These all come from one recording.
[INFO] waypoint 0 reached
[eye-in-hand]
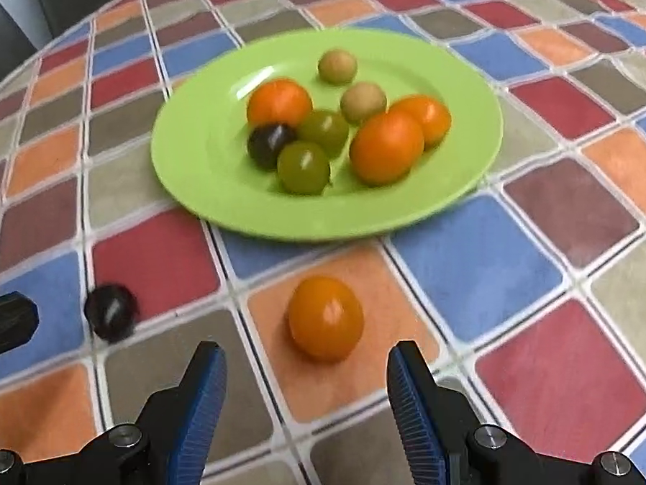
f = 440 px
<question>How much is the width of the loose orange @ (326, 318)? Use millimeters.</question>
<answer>approximately 31 mm</answer>
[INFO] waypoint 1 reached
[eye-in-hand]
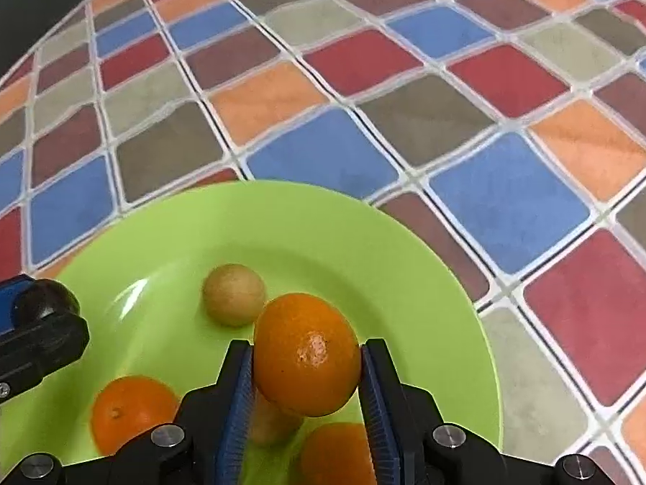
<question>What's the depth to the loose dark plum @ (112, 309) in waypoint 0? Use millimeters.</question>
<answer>approximately 184 mm</answer>
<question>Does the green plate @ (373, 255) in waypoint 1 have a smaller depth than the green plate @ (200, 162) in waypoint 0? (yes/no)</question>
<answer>yes</answer>
